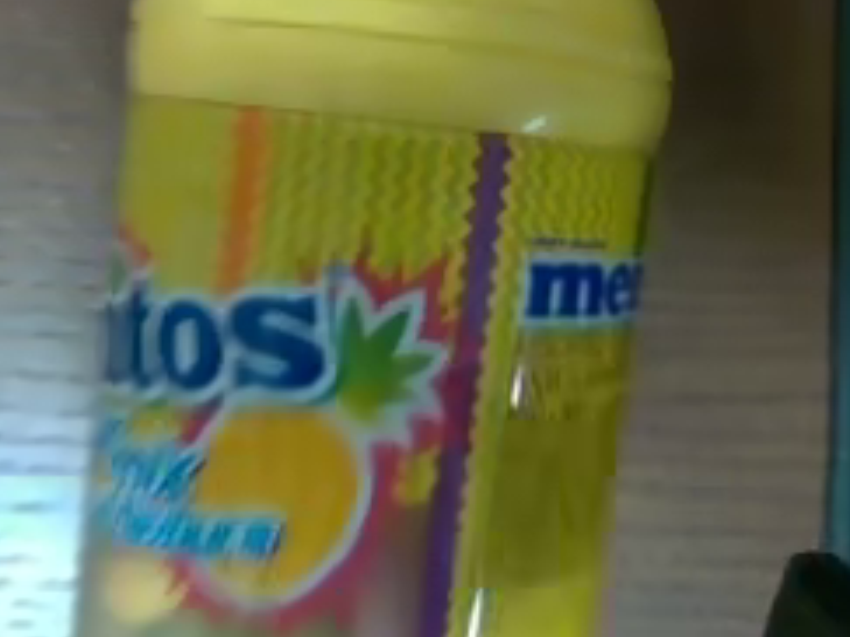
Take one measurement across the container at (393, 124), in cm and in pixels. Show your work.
Physical span ~ 5.0 cm
Opposite edges: (108, 350), (623, 400)
Span in pixels = sqrt((623 - 108)**2 + (400 - 350)**2) = 517 px
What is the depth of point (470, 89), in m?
0.098
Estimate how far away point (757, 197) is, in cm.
15.7
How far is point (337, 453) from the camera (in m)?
0.099
